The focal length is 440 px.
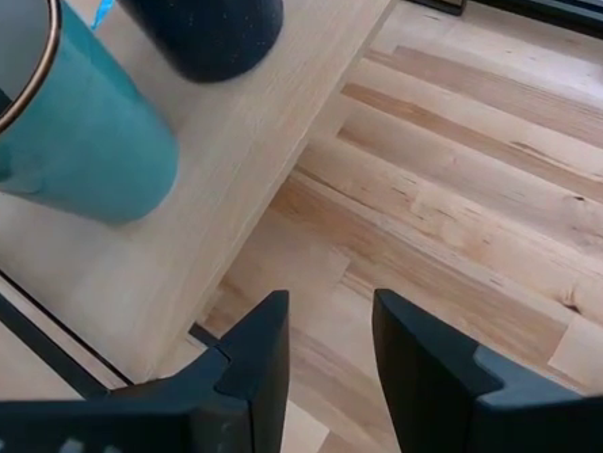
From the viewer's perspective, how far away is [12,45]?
0.585 feet

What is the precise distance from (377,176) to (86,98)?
0.888ft

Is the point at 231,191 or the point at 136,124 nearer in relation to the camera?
the point at 136,124

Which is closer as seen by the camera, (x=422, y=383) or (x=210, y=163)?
(x=422, y=383)

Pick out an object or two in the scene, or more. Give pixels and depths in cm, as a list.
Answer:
- black mug [212, 29]: 24.1 cm
- teal mug [91, 145]: 20.2 cm

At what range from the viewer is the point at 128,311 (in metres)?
0.26

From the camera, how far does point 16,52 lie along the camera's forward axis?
17.8cm

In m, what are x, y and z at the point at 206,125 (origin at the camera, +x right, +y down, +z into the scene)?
(-0.061, -0.065, 0.284)

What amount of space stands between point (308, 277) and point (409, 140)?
0.515 ft

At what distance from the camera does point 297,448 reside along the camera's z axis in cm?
35.5

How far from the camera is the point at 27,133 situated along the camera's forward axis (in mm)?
171

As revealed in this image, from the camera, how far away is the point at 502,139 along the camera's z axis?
38.9 centimetres

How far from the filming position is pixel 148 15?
0.739ft

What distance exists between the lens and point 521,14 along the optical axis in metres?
0.42

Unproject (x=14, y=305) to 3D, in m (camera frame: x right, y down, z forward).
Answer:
(-0.161, 0.044, 0.241)

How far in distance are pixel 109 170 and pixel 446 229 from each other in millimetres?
274

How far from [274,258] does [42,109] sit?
0.846 ft

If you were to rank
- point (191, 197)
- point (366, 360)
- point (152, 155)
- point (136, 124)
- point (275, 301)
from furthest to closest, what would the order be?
point (366, 360), point (191, 197), point (152, 155), point (136, 124), point (275, 301)
